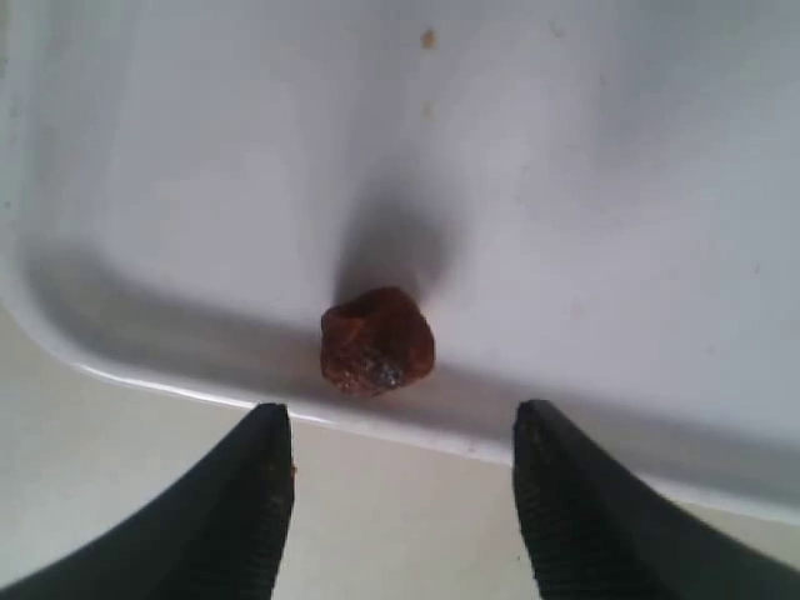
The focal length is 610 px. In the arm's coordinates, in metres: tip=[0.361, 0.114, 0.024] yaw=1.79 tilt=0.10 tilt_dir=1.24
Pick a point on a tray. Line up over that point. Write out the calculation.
Tray: at (568, 171)
Going straight down, the gripper lands at: (397, 398)
Gap right in the image: about 0.040 m
Gap up in the image: about 0.044 m
Image right, in the arm's axes = (cos(yaw), sin(yaw)) = (cos(1.79), sin(1.79)) = (-0.217, 0.976)
Image up, in the arm's axes = (-sin(yaw), cos(yaw)) = (-0.976, -0.217)
Move = gap right * image right + gap up * image up = 0.040 * (-0.217, 0.976) + 0.044 * (-0.976, -0.217) = (-0.052, 0.029) m
New position = tip + move = (0.361, 0.114) + (-0.052, 0.029) = (0.309, 0.143) m
Distance to move = sqrt((-0.052)^2 + 0.029^2) = 0.060 m
Lined up to begin with (within 0.02 m)? 0.060 >= 0.02, so no
